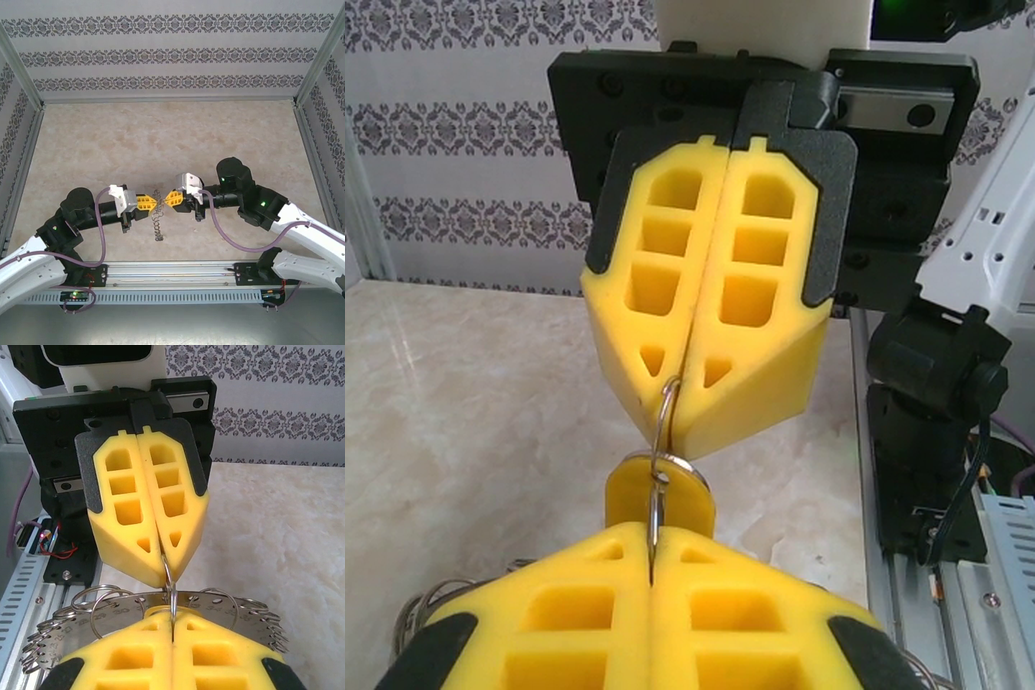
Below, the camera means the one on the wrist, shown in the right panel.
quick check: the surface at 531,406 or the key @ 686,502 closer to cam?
That's the key @ 686,502.

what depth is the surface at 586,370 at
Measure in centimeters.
It's about 61.2 cm away.

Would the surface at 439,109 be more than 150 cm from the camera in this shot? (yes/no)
no

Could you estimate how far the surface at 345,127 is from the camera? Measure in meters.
0.772 m or so.

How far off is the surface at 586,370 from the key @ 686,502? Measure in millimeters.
It's about 522 mm.

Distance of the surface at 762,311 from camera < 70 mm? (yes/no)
no

